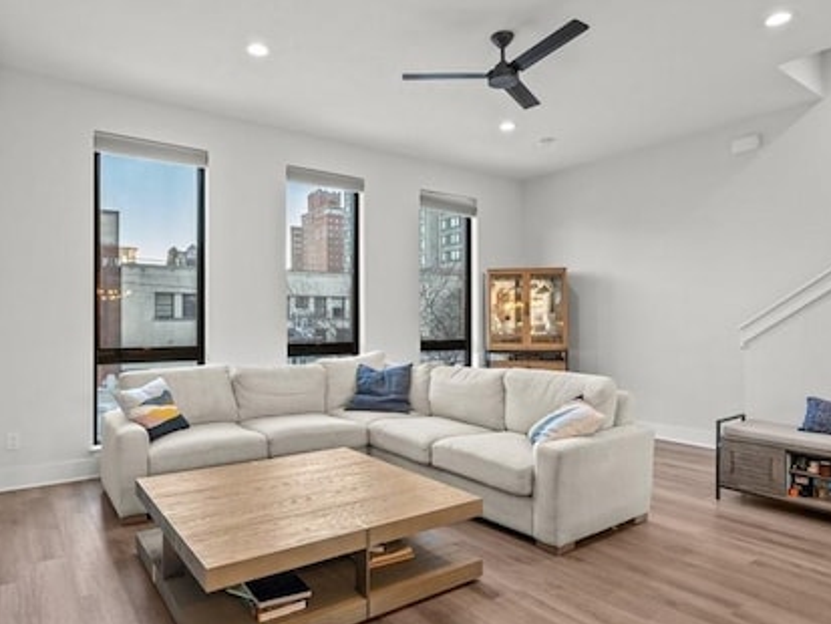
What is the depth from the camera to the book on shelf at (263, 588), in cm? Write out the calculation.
Opposite edges: (230, 595), (301, 577)
True span across the view ~ 27.9 cm
Span in pixels = sqrt((301 - 230)**2 + (595 - 577)**2) = 73 px
Focal length ~ 570 px
Distance from the camera = focal length * true span / span in pixels = 570 * 27.9 / 73 = 217.8 cm
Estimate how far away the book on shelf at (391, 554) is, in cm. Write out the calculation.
Opposite edges: (368, 558), (413, 548)
True span across the view ~ 20.7 cm
Span in pixels = sqrt((413 - 368)**2 + (558 - 548)**2) = 46 px
Distance from the camera = focal length * true span / span in pixels = 570 * 20.7 / 46 = 256.5 cm
